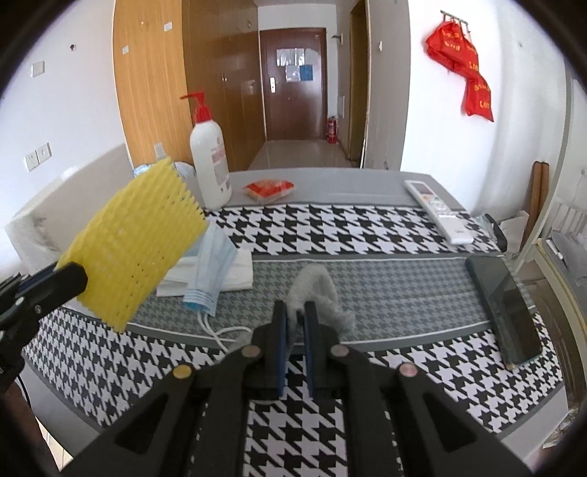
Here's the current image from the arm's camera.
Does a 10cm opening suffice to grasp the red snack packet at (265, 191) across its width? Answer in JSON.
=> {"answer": true}
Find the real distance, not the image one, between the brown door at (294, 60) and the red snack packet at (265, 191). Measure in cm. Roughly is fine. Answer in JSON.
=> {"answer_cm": 360}
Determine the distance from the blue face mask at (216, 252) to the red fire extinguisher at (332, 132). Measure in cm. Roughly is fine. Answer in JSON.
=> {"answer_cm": 354}
